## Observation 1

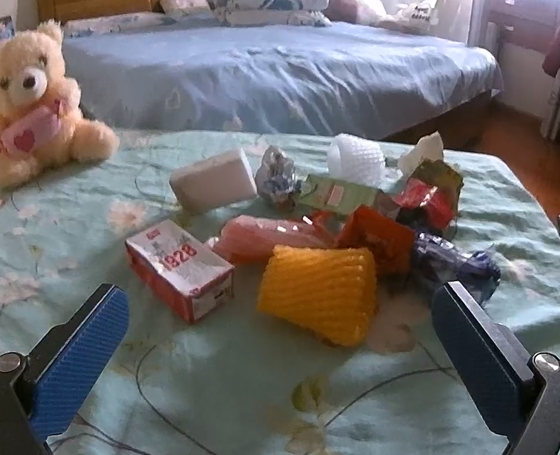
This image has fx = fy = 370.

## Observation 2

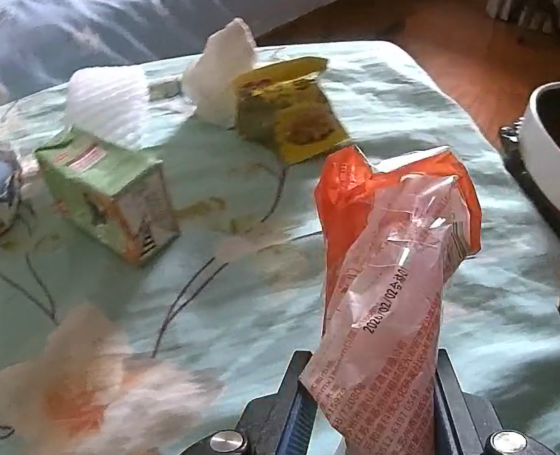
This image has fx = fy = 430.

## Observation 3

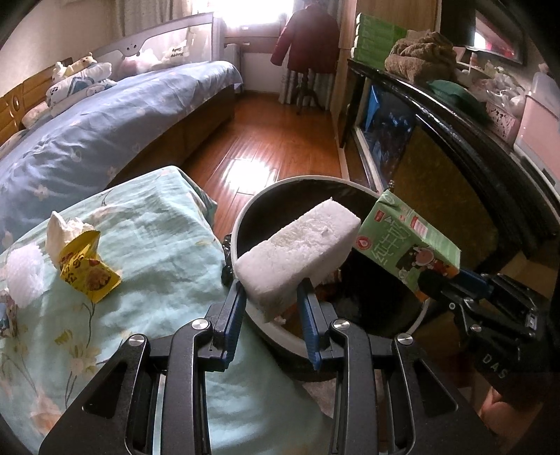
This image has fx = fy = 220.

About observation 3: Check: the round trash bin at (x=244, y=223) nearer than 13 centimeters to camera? no
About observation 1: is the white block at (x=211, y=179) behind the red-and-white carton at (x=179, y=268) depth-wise yes
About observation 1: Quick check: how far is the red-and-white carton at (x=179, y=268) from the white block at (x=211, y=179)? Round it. approximately 11 centimeters
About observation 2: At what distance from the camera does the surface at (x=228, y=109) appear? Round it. approximately 28 centimeters
